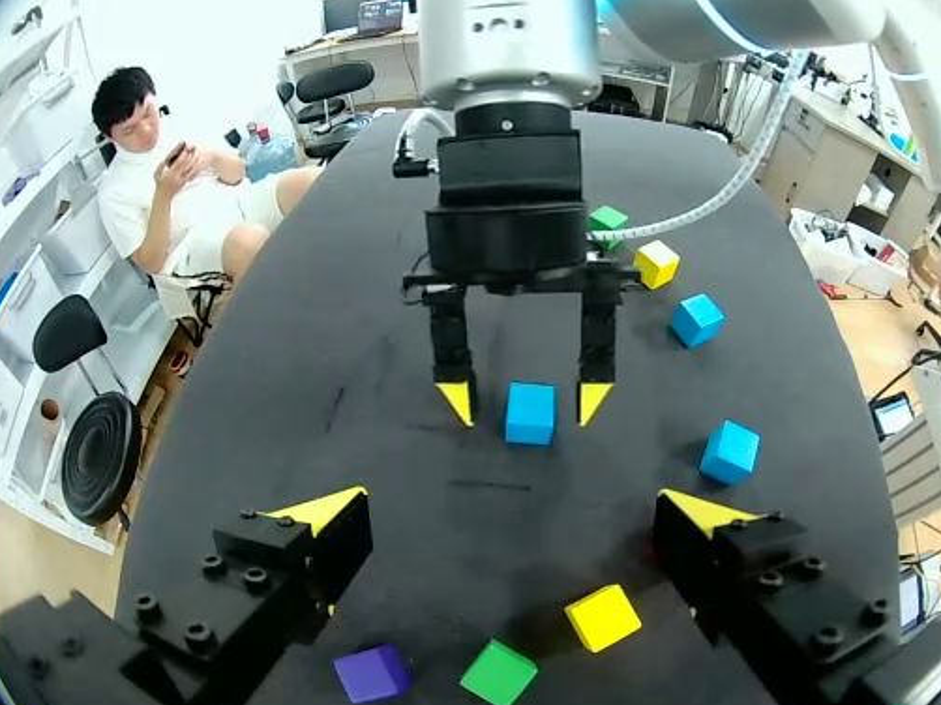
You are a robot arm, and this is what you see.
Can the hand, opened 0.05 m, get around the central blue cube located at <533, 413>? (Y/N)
Y
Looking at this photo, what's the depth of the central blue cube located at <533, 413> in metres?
approximately 0.250 m
